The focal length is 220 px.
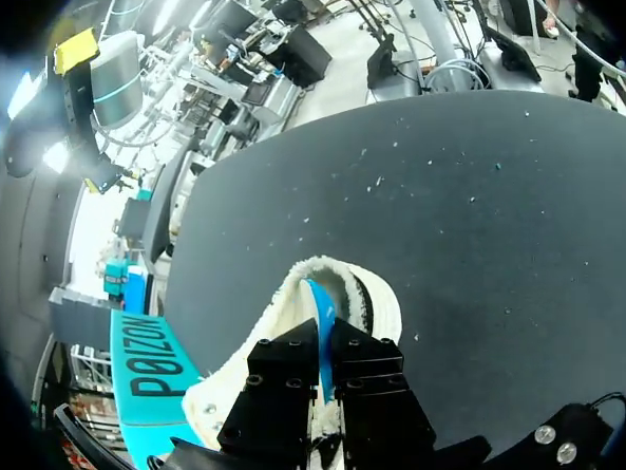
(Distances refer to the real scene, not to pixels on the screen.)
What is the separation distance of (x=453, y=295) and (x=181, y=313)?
46.7 centimetres

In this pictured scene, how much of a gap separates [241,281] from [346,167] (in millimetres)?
178

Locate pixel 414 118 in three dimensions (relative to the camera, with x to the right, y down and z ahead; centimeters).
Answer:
(8.8, -10.4, 16.4)

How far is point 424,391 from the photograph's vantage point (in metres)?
0.103

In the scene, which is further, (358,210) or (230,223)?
(230,223)

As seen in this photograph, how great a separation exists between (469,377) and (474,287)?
0.187 ft

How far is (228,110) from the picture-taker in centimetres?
196.2

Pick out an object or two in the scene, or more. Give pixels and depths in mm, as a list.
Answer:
- thin blue insole (322,307): 103 mm

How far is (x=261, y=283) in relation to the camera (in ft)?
0.758

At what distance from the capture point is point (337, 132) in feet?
0.728

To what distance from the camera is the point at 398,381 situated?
0.062 m

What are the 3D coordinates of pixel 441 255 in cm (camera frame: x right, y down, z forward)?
(8.2, 1.2, 12.5)

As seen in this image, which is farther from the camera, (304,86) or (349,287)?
(304,86)

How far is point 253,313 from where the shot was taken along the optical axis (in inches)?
8.92

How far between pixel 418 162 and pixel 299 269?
12.0 centimetres

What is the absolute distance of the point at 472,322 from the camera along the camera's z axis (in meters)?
0.100

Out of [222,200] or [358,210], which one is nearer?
[358,210]

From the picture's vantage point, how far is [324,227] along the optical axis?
195 millimetres
